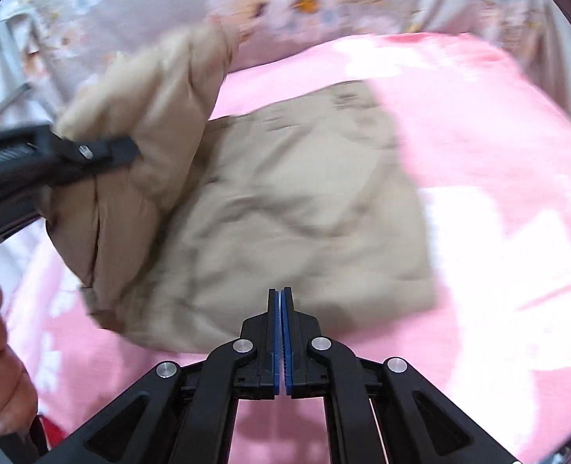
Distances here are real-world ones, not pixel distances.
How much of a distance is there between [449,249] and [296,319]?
0.17 metres

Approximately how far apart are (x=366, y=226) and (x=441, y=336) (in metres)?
0.11

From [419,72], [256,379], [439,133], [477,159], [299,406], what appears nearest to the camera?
[256,379]

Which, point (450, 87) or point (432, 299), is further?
point (450, 87)

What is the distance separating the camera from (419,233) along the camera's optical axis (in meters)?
0.19

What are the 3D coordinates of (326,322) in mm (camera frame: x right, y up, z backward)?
(29, -63, -160)

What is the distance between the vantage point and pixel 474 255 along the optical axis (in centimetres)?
17.1

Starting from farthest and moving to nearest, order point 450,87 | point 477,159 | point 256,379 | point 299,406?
1. point 450,87
2. point 477,159
3. point 299,406
4. point 256,379

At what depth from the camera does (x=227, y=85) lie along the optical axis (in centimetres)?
54.5

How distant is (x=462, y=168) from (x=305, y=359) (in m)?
0.28

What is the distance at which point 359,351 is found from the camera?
0.16 m

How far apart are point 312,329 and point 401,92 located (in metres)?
0.43

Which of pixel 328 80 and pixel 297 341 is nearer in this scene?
pixel 297 341

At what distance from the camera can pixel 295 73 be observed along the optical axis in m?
0.47

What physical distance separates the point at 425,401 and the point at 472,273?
0.17m

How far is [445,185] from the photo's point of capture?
0.718 ft

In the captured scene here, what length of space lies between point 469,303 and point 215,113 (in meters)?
0.55

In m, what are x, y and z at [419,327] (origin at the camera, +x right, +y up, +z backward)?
(0.104, -0.072, -0.156)

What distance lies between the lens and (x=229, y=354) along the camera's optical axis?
2.73 inches

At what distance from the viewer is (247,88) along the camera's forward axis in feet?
1.62

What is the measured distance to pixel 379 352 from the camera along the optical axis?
154 millimetres

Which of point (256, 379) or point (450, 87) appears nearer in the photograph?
point (256, 379)

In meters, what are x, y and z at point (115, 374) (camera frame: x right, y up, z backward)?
(-0.187, -0.158, -0.185)
